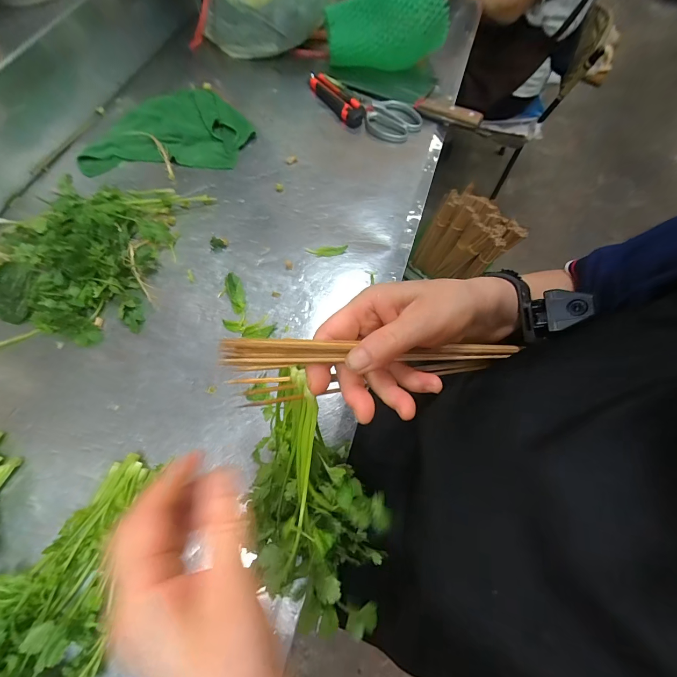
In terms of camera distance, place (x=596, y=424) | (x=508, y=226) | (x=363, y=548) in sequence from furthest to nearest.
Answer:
(x=508, y=226) > (x=363, y=548) > (x=596, y=424)

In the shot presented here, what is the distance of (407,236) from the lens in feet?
1.626

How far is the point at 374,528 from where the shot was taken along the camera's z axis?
0.300 meters

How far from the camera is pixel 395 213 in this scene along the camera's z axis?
514mm

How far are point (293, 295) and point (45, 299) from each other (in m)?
0.309

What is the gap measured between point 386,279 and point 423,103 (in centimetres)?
37.7

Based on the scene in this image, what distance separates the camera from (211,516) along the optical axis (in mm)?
160

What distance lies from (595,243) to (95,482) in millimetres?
1931

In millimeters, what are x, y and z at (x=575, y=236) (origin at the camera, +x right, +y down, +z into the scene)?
(1059, -458, 1443)

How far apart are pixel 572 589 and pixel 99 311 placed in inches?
20.90

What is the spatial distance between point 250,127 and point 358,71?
25.1 centimetres

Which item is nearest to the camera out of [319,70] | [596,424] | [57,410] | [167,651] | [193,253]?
[167,651]

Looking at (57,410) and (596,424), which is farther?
(57,410)

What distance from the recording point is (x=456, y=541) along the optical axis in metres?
0.203

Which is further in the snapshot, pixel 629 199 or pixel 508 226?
pixel 629 199

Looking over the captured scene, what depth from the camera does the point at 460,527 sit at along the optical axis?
20.2 centimetres

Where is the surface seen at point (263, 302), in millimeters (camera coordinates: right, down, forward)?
(-103, -49, 443)

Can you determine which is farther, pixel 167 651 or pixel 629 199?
pixel 629 199

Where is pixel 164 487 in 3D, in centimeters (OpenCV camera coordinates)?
(-9.3, 8.0, 17.3)

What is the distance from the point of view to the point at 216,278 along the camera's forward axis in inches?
18.15

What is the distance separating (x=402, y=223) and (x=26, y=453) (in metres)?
0.566

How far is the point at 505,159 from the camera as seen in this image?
146.4 cm

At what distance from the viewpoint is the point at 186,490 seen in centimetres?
17.4
